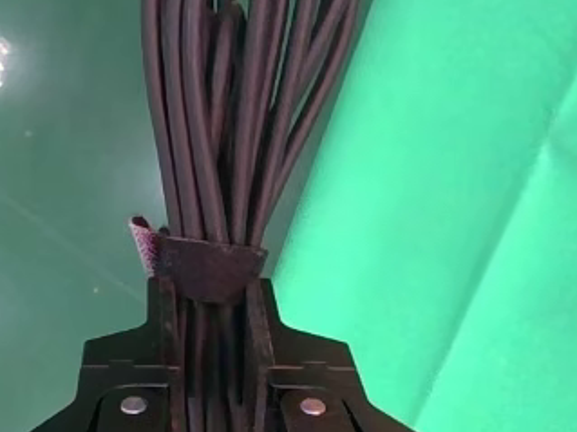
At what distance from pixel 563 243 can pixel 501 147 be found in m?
0.06

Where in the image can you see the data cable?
[246, 49]

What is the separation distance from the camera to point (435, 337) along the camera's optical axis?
17.42 inches

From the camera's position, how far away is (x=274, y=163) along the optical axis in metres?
0.16

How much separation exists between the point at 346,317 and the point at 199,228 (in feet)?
1.05

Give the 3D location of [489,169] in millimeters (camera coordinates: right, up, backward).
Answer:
(99, 23, -421)

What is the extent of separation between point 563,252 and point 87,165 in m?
0.33

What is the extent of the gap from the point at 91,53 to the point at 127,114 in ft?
0.18

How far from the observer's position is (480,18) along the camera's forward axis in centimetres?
41.8

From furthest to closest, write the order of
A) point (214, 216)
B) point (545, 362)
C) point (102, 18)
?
1. point (102, 18)
2. point (545, 362)
3. point (214, 216)

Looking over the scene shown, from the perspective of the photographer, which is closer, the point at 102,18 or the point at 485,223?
the point at 485,223

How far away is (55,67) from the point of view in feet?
1.92

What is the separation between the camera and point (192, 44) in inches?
5.97

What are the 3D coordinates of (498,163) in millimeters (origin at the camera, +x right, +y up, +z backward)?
(103, 25, -419)

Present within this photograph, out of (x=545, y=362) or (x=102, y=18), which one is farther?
(x=102, y=18)

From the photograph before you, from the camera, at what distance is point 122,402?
118 millimetres

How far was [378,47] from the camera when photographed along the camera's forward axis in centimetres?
44.5

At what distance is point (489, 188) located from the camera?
0.42m
